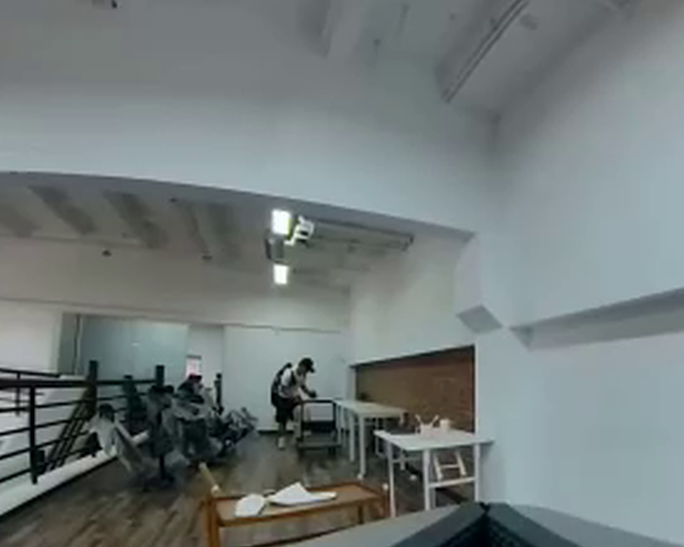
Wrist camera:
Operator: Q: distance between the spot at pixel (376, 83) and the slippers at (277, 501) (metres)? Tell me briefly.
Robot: approx 2.51 metres
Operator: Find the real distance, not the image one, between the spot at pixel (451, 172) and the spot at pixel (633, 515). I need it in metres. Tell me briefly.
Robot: My estimate is 2.34 metres.
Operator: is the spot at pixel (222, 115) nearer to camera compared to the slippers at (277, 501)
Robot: no
